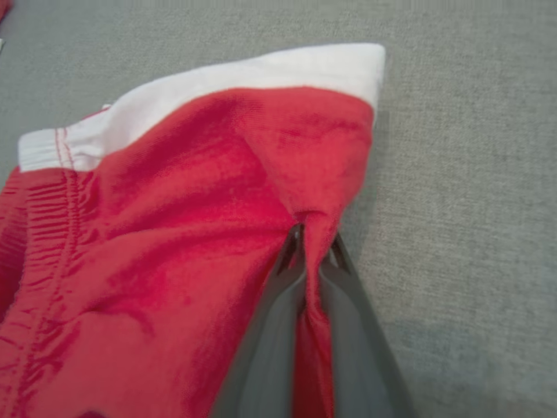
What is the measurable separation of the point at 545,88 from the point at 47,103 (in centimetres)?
31.9

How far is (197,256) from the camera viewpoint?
0.429ft

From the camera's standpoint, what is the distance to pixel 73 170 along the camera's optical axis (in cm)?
16.2

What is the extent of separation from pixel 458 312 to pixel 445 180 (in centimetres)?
5.1

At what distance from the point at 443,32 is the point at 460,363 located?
15.4 centimetres

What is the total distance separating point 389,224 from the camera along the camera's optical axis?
0.368 feet

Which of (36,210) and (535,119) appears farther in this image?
(36,210)

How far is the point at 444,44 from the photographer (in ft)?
0.447

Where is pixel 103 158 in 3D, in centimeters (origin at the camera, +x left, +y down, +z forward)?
(9.5, -2.8, 16.1)

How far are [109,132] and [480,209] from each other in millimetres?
183

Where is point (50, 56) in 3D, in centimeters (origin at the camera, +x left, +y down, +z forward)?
(20.1, -13.5, 25.9)

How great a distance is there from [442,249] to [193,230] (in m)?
0.105

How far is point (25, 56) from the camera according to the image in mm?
278

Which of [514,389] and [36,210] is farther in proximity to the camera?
[36,210]

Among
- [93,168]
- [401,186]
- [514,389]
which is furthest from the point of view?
[93,168]

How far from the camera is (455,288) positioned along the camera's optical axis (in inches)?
3.84

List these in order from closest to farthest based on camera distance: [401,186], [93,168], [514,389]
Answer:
1. [514,389]
2. [401,186]
3. [93,168]

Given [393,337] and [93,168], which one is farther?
[93,168]

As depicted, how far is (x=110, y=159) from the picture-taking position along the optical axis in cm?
15.5

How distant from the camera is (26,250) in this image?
0.500ft

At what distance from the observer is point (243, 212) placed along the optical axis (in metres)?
0.134

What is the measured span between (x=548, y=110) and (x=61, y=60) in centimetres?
34.0

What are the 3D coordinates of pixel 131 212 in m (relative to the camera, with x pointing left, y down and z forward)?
(0.072, 0.002, 0.147)
